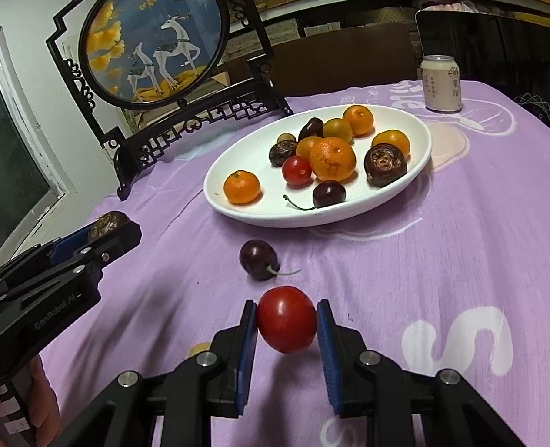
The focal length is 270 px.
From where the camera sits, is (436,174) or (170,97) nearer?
(436,174)

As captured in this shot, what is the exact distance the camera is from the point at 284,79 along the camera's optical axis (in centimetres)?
107.5

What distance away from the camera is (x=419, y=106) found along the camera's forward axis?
0.377 metres

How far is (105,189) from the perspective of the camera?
1258 millimetres

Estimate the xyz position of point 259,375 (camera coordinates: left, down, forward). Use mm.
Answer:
(10, 93, 145)

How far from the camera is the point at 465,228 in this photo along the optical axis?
16.7cm

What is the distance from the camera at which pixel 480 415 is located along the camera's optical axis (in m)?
0.041

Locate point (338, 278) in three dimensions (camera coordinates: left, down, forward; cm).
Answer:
(-4.5, 3.9, 18.1)

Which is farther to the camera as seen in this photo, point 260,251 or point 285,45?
point 285,45

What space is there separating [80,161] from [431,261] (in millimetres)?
1520

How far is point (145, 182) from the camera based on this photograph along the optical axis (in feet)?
1.677

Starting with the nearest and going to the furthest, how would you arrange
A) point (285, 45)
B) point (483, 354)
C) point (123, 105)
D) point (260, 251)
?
1. point (483, 354)
2. point (260, 251)
3. point (123, 105)
4. point (285, 45)

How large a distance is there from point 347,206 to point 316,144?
97 mm

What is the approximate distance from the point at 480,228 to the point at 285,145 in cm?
23.4

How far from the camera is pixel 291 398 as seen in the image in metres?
0.128

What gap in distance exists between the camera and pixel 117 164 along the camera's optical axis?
0.493 metres

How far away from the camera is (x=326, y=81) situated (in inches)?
40.16

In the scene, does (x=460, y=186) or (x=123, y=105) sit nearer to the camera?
(x=460, y=186)

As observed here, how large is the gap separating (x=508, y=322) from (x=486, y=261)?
4.9cm

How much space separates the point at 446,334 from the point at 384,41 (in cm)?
110.9

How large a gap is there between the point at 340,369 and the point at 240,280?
14.8cm

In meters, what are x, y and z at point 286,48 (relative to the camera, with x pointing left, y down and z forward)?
(-0.040, -0.761, 0.985)

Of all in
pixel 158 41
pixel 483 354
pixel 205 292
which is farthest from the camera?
pixel 158 41
